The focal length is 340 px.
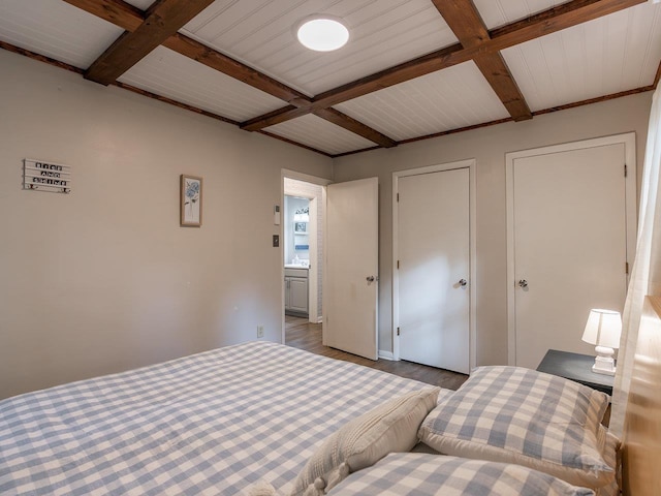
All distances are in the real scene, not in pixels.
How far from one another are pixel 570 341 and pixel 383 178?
2344mm

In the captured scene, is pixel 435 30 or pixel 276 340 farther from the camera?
pixel 276 340

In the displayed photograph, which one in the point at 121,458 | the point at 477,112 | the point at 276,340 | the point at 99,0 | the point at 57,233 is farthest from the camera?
the point at 276,340

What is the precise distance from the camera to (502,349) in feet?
10.0

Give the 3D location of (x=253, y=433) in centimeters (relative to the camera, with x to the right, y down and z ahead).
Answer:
(-27, 66, 120)

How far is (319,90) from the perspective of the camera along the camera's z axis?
248cm

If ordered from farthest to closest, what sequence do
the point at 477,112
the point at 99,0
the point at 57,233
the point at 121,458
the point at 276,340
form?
the point at 276,340 → the point at 477,112 → the point at 57,233 → the point at 99,0 → the point at 121,458

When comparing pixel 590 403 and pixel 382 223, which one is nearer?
pixel 590 403

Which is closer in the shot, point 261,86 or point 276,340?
point 261,86

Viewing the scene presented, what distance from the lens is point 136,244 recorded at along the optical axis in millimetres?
2477

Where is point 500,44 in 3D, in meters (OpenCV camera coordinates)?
(0.90, -1.08, 1.79)

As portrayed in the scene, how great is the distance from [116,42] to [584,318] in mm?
3742

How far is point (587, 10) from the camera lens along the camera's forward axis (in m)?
1.53

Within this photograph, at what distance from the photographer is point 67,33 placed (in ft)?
5.97

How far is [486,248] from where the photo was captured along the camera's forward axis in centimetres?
314

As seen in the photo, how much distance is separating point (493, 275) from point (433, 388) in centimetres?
205

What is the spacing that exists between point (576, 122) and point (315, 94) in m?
2.12

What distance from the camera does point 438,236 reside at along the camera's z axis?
343cm

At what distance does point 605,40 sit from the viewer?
6.09ft

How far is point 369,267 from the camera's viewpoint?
3.83 m

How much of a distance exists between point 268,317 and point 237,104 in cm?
200

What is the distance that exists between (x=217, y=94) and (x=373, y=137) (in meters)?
1.55

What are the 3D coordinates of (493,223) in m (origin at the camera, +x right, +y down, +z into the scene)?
(1.51, -0.23, 3.11)
